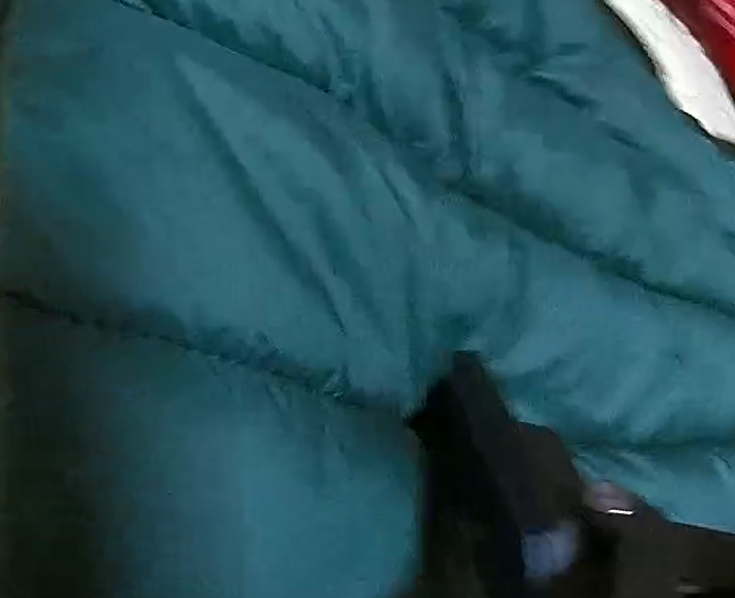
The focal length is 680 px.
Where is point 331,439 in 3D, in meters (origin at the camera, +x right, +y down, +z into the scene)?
(-0.005, 0.020, 0.097)

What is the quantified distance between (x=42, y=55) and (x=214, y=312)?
44 mm

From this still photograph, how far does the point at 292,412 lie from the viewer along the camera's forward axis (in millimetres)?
93

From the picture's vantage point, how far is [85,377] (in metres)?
0.078

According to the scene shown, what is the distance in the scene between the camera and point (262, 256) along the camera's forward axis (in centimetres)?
9.5

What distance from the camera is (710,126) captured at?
0.762 meters

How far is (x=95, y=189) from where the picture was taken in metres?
0.082

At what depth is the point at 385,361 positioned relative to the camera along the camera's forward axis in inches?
4.32

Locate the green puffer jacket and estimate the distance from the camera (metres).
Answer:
(280,144), 0.098 metres

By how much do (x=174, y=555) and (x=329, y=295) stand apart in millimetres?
45

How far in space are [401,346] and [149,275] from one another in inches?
1.77

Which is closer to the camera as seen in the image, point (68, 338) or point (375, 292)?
point (68, 338)

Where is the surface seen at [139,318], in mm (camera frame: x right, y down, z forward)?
(-29, 3, 84)

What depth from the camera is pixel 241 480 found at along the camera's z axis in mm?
83

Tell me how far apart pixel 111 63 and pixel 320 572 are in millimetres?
77

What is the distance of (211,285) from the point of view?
0.292 ft

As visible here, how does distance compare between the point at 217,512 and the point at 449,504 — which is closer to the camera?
the point at 217,512
